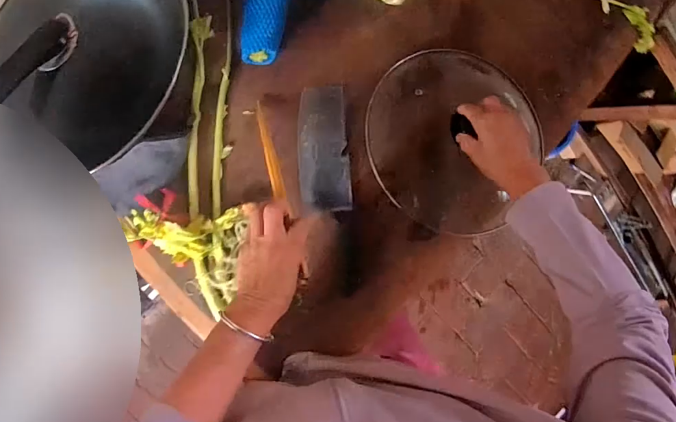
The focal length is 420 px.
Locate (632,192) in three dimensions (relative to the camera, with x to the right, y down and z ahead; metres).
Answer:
(1.240, -0.071, 1.458)

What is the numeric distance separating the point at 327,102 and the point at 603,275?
397 mm

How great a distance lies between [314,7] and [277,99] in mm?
148

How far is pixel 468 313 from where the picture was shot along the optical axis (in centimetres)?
132.7

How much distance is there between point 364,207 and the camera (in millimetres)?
566

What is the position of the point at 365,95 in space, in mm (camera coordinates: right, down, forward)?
(37, -157, 558)

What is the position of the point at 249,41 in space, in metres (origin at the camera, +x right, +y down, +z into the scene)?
(-0.116, -0.221, 0.510)

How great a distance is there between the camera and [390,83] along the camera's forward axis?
566mm

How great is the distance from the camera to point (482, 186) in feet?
1.961

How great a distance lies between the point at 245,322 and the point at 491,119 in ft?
1.147

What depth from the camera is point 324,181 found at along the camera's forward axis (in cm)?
55.0

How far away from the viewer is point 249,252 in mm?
433

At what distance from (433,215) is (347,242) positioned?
131 mm

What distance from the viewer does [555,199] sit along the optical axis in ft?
1.235

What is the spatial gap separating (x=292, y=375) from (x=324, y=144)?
317 millimetres

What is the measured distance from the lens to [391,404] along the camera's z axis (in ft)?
1.082

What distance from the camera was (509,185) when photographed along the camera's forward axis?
0.436 meters
